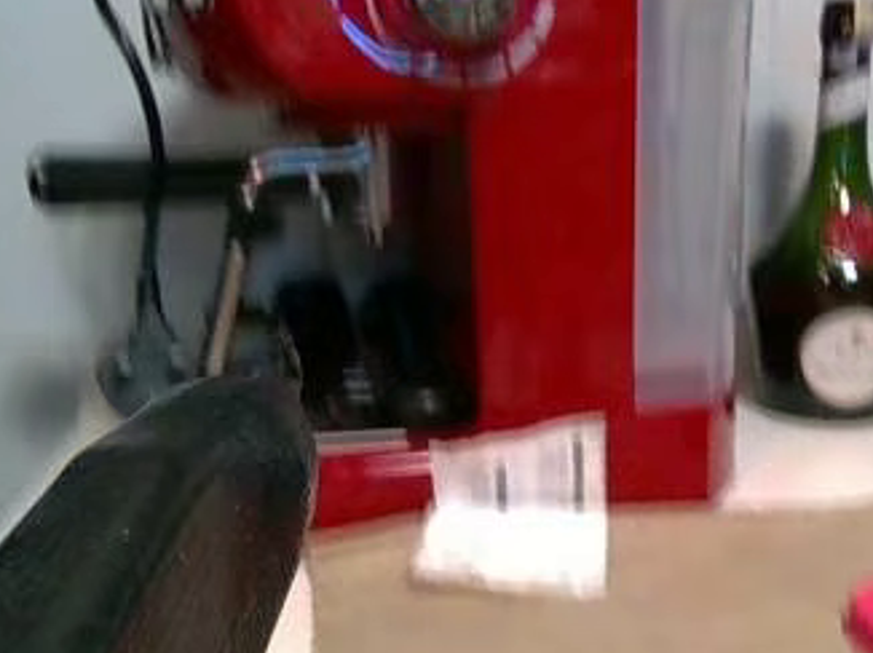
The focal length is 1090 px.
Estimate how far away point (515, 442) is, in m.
0.450
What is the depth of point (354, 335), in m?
0.566
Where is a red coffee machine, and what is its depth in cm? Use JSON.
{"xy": [494, 46], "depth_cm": 42.8}
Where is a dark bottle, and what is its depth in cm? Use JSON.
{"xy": [834, 287], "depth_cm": 60.0}
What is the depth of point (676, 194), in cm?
46.3
